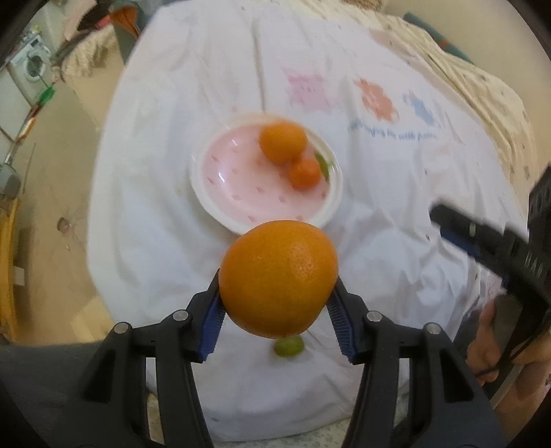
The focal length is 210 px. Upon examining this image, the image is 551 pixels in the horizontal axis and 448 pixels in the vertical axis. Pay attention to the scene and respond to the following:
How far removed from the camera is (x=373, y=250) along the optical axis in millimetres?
269

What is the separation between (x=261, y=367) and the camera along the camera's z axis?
0.623 feet

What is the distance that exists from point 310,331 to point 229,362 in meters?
0.10

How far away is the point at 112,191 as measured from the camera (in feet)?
0.77

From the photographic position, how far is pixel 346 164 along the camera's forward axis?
314 mm

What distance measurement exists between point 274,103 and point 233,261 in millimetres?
329

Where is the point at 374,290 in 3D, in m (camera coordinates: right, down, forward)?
(0.125, 0.088, 0.241)

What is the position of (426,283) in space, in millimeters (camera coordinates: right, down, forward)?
(230, 96, 258)

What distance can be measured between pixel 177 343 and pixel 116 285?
21.6 centimetres

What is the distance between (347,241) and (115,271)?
0.994ft

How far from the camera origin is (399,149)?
13.68 inches

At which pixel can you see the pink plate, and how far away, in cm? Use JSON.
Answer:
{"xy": [234, 193], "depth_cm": 26.8}

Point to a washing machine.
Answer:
(29, 65)

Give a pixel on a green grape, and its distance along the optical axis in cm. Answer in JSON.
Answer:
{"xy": [289, 346], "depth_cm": 19.0}

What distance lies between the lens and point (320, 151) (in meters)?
0.30

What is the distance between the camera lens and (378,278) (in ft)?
0.82

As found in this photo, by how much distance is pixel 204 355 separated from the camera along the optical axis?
62mm

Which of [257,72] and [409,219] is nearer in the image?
[409,219]

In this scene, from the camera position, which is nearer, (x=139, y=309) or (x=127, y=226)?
(x=139, y=309)

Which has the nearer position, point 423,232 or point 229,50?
point 423,232
